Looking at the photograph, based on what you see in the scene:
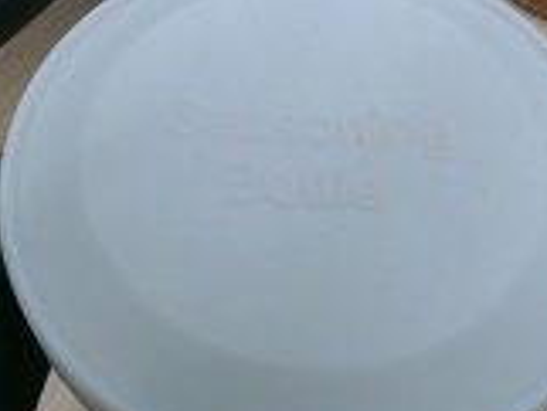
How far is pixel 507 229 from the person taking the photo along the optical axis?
0.078 m

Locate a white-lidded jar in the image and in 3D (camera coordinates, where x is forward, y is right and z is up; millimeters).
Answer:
(314, 202), at (78, 4, 0)

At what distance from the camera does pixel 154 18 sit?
3.51 inches

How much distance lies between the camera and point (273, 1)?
0.299 ft

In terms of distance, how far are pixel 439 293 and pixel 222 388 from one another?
0.077ft

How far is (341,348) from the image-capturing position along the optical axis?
2.79 inches

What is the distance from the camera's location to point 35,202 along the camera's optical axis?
77 millimetres

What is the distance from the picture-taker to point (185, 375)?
6.9 cm

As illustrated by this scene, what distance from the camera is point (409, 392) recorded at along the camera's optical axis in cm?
6.9

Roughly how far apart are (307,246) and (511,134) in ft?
0.089

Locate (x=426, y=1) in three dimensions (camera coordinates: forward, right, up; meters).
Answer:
(0.092, 0.019, 0.025)

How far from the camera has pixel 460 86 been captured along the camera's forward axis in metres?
0.087

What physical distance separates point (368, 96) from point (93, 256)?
0.036 metres

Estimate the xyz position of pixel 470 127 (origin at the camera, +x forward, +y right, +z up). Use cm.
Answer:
(8.4, 2.2, 0.9)
